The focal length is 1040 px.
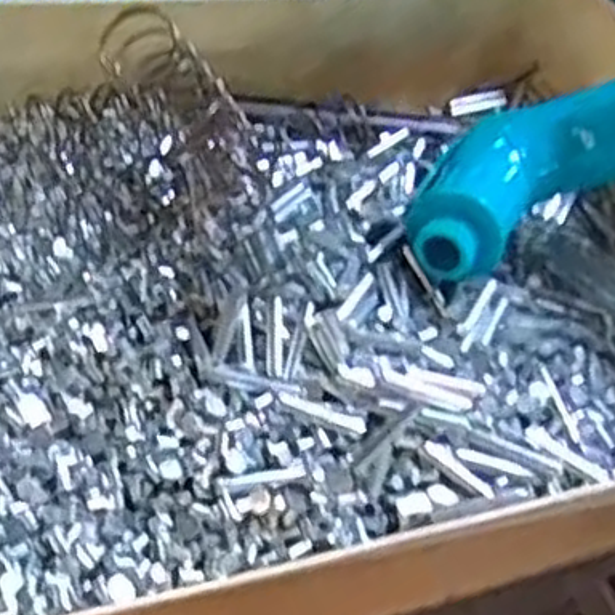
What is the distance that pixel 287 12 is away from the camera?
40.3cm

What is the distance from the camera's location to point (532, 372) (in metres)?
0.35

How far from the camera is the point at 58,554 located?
28.4cm

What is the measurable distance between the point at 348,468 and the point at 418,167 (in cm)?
14.9

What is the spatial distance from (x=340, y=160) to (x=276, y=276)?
0.303ft

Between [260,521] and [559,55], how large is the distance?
0.26 metres

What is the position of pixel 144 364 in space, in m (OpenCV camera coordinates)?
(-0.051, 0.018, 0.320)

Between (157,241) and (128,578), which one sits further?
(157,241)

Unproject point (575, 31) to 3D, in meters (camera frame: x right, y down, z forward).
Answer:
(0.111, -0.115, 0.447)

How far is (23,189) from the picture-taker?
37.4 centimetres

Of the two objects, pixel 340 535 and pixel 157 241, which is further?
pixel 157 241

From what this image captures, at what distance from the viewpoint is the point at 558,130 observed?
0.37 meters

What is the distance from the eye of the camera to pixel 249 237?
355mm

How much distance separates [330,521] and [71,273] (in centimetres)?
12.2

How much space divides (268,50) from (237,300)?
128 mm

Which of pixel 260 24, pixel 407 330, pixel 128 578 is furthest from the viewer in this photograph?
pixel 260 24

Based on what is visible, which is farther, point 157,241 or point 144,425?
point 157,241

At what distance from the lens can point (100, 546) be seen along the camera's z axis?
0.950 feet

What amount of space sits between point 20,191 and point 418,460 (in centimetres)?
17.4

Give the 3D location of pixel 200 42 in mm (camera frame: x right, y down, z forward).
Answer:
(-41, -100, 395)

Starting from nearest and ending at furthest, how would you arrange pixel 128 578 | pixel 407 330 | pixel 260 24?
pixel 128 578 < pixel 407 330 < pixel 260 24

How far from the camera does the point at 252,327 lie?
12.92 inches

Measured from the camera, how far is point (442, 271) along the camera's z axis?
0.35 meters
